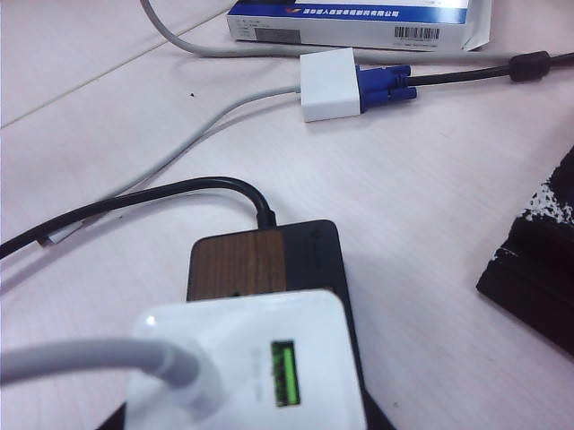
From this vantage point, how far off is pixel (450, 274)?
(a) 0.062 meters
(b) 0.199 meters
(c) 0.111 meters
(d) 0.035 meters
Answer:
b
How much distance separates the camera from pixel (6, 21)?
(a) 1.000 meters
(b) 0.459 meters
Answer:
b
What distance is there between pixel (460, 202) and pixel (450, 274)?
(a) 0.017 meters
(b) 0.028 meters
(c) 0.075 meters
(d) 0.046 meters
Answer:
d
Can you tell how far pixel (10, 255) is from the camera?
(a) 1.120 meters
(b) 0.118 meters
(c) 0.530 meters
(d) 0.250 meters
Answer:
d
How far away from the viewer does pixel (343, 124) sit?
(a) 0.274 meters
(b) 0.126 meters
Answer:
a
Looking at this photo, what's the depth of pixel (460, 202)?
(a) 0.462 meters
(b) 1.972 meters
(c) 0.223 meters
(d) 0.954 meters
Answer:
c
Depth of pixel (505, 40) from the viewer?
(a) 0.300 meters
(b) 0.148 meters
(c) 0.211 meters
Answer:
a
Tell me if pixel (285, 65) is beyond 0.14 meters from the camera.
(a) Yes
(b) No
Answer:
a
